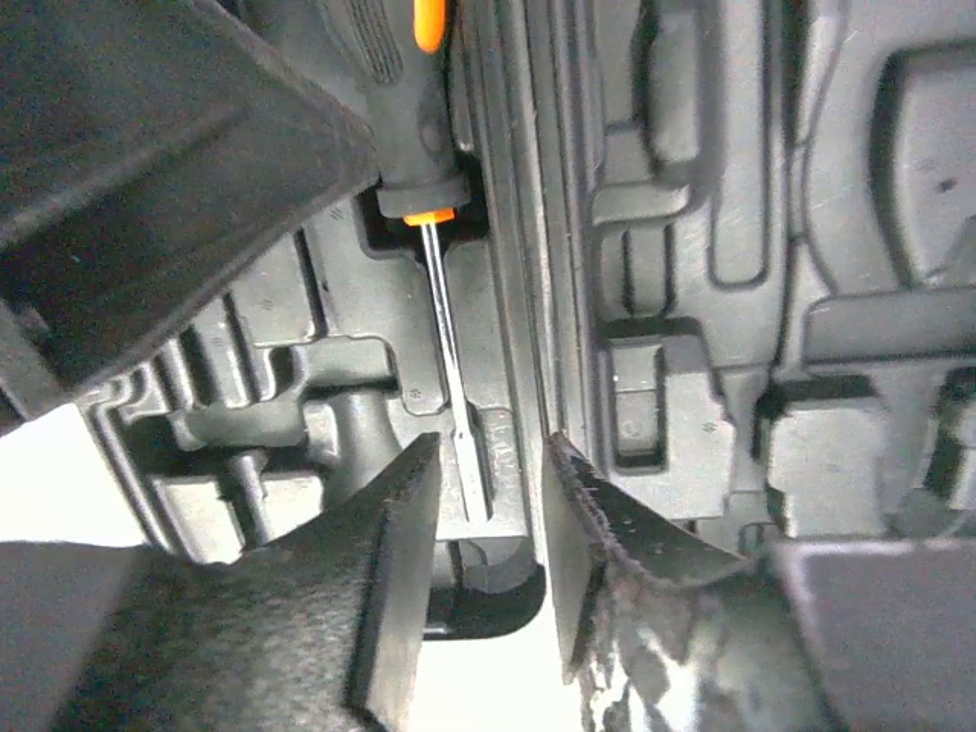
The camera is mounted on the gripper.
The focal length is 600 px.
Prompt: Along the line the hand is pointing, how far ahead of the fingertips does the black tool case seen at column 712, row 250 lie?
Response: Estimated 56 mm.

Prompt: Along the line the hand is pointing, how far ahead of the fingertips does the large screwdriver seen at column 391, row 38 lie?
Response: Estimated 79 mm.

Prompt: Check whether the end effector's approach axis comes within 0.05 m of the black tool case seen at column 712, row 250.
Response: nope

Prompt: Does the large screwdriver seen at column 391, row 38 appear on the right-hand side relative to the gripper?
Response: nope

